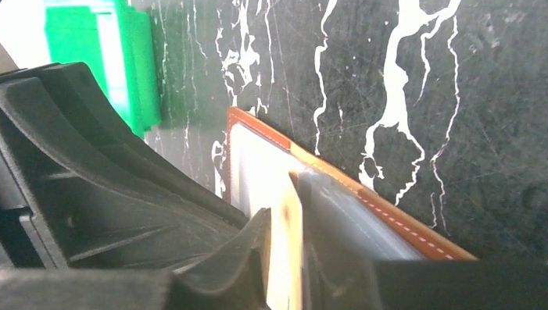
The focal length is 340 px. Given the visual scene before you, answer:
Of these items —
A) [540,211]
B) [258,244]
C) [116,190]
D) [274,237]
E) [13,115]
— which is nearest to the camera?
[540,211]

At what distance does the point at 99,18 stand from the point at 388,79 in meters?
0.266

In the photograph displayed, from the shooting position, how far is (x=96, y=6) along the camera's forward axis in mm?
280

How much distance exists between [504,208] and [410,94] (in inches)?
1.64

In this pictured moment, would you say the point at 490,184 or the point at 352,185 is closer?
the point at 490,184

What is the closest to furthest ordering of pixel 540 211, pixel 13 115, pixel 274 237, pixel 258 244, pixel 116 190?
pixel 540 211 → pixel 258 244 → pixel 13 115 → pixel 116 190 → pixel 274 237

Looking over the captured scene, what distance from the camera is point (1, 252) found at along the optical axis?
14.1 cm

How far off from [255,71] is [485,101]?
4.58 inches

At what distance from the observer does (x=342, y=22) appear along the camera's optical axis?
12.2cm

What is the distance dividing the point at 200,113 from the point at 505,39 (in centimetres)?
20.3

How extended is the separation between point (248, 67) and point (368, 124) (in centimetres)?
8.6

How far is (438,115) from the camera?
96mm

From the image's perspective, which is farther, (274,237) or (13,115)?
(274,237)

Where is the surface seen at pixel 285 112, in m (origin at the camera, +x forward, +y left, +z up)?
(0.161, -0.006, 0.020)

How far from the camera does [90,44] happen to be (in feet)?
1.281

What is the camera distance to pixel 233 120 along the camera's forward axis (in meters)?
0.194

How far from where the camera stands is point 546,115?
0.243ft

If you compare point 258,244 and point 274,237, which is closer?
point 258,244

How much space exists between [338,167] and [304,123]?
0.027 metres

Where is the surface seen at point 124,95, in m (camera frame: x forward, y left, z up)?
(0.300, 0.129, 0.051)

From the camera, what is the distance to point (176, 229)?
166 mm

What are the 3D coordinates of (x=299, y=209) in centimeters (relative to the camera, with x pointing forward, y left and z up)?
(14.7, -1.1, -2.4)

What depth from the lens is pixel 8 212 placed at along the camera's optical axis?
143mm
